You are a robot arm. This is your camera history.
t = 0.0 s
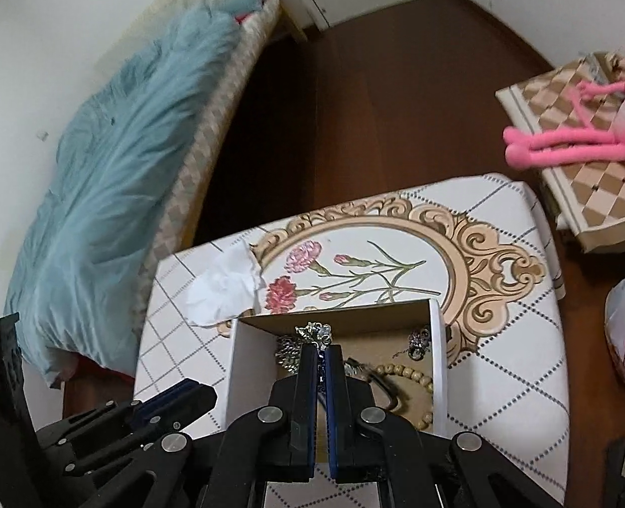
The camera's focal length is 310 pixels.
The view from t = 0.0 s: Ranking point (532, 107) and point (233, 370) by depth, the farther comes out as point (532, 107).
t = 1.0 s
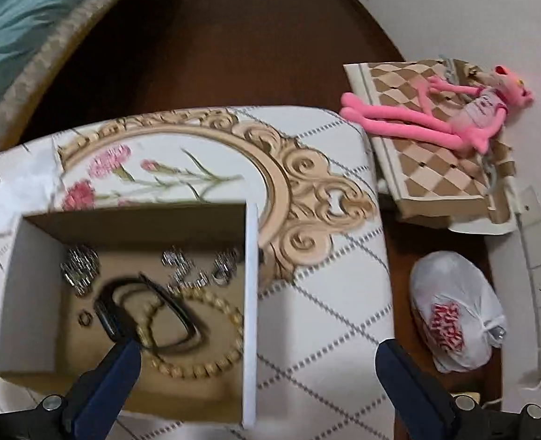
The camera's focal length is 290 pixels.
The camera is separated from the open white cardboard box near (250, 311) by 13 cm.
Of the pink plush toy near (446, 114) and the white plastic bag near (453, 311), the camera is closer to the white plastic bag.
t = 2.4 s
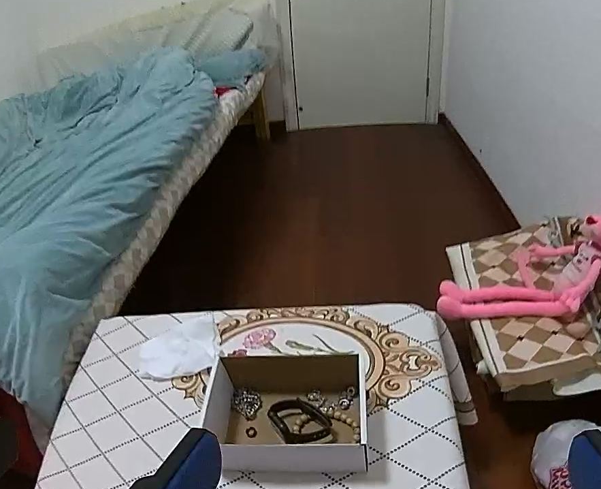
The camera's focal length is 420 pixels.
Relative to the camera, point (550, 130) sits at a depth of 108 cm.
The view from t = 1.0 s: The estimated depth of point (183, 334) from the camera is 19 cm.
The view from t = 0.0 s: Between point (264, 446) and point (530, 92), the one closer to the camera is point (264, 446).
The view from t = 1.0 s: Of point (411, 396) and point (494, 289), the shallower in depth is point (411, 396).
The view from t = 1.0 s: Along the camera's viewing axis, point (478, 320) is 45 cm out.
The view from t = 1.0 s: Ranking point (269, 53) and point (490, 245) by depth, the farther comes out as point (269, 53).
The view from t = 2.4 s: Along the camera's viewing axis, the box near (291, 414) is 49 cm out.
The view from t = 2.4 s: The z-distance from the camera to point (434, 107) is 243 cm.
